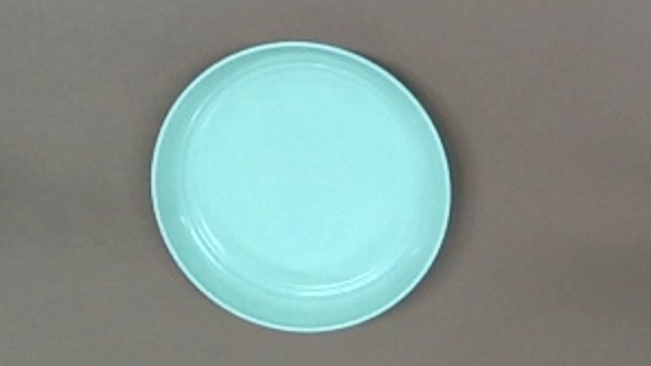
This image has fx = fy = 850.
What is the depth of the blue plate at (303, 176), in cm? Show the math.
Actual size ≈ 19.9 cm
Edge pixels: (152, 186), (450, 186)
Size in the image = 450 - 152 = 298 px
Distance from the camera = focal length · actual size / size in the image = 850 · 19.9 / 298 = 56.8 cm
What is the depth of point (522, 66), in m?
0.563
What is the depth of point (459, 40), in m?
0.562
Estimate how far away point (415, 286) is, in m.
0.594
